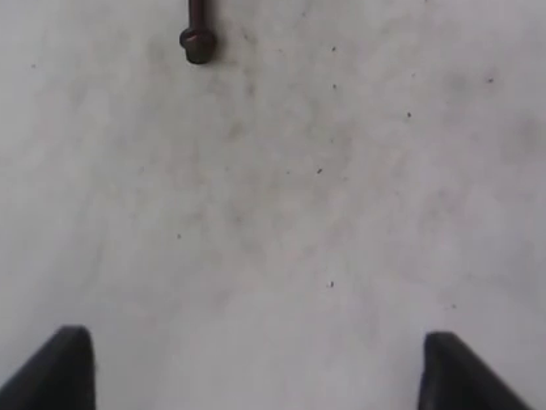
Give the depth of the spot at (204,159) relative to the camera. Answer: 30.5 centimetres
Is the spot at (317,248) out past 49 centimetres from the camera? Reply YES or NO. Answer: NO
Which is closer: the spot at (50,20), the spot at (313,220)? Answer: The spot at (313,220)
